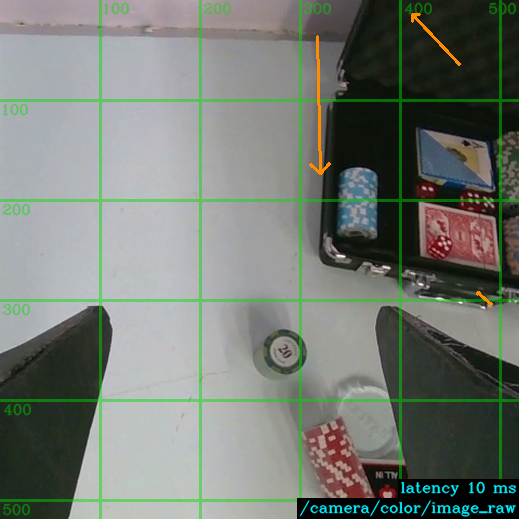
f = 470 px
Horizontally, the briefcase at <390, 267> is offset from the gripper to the right.
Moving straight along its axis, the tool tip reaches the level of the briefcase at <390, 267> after 0.20m.
